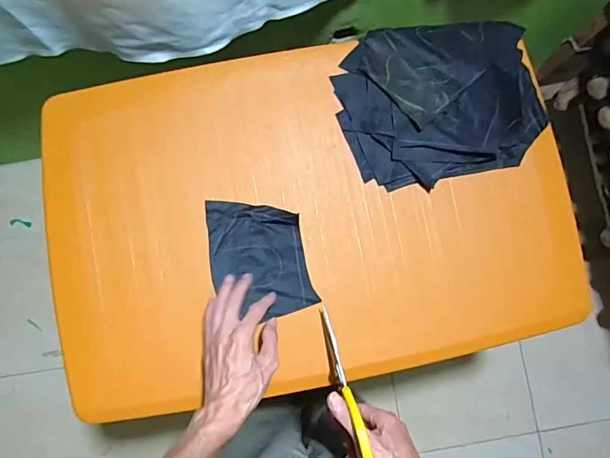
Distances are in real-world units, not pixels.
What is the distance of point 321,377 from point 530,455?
3.652 ft

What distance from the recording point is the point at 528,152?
0.667 metres

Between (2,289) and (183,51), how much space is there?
106.9 centimetres

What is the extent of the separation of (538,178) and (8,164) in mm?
1455

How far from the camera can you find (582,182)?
4.148 ft

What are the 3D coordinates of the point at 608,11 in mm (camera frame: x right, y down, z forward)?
(632, -451, 917)

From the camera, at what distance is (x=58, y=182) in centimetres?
63.4

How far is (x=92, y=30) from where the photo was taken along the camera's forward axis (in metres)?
0.694

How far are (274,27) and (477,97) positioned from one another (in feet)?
1.534

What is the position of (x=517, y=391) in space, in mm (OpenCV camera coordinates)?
(657, 501, 1359)

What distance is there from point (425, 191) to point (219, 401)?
0.400 metres

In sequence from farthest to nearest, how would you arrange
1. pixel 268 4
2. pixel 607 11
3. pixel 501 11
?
pixel 501 11 > pixel 607 11 > pixel 268 4

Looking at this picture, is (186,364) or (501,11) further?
(501,11)

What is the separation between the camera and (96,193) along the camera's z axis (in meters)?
0.636

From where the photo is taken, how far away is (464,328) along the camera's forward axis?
0.640 meters

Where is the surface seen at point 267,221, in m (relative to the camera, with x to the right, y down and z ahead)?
(-0.054, -0.010, 0.633)

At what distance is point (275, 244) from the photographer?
2.065 ft

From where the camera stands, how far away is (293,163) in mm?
651

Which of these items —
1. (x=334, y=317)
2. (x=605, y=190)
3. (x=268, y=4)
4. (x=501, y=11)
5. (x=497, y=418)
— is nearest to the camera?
(x=334, y=317)

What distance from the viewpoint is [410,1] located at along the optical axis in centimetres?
88.8

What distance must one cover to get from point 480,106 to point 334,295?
0.354 meters

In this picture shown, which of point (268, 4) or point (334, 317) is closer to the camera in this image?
point (334, 317)

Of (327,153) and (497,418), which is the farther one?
(497,418)
